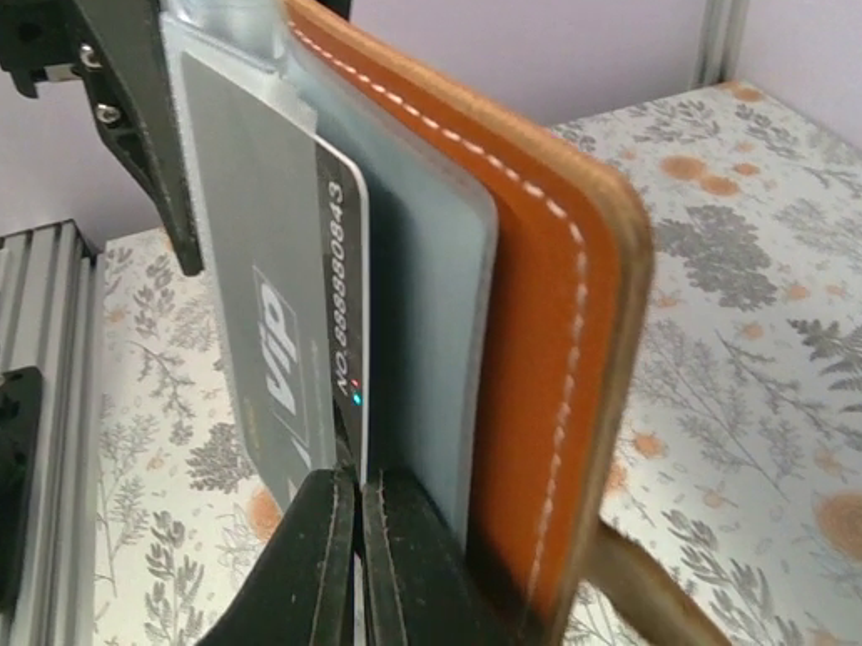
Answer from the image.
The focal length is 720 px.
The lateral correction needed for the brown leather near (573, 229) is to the right.
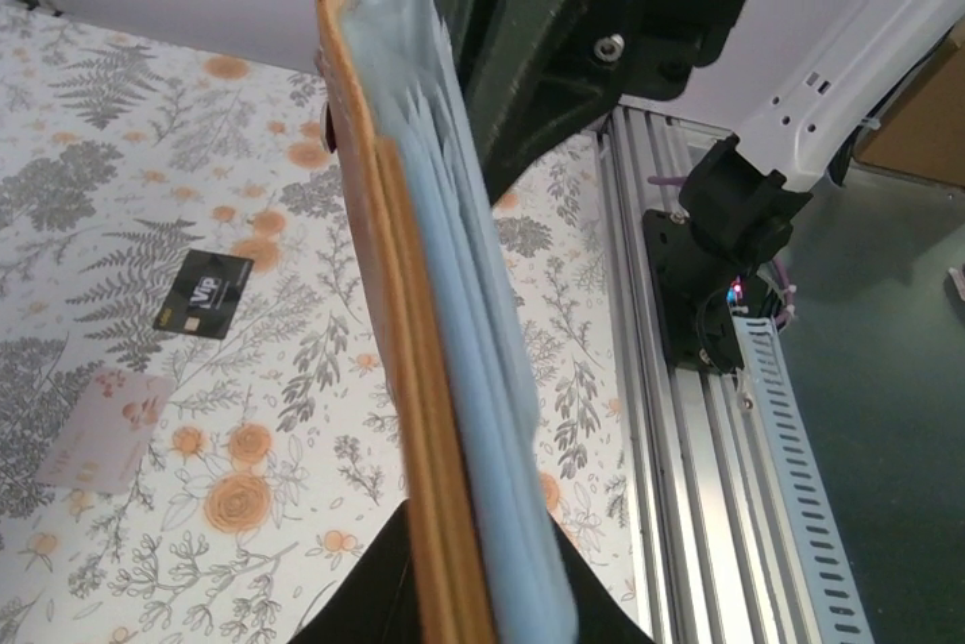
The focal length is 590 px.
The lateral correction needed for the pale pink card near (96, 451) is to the left.
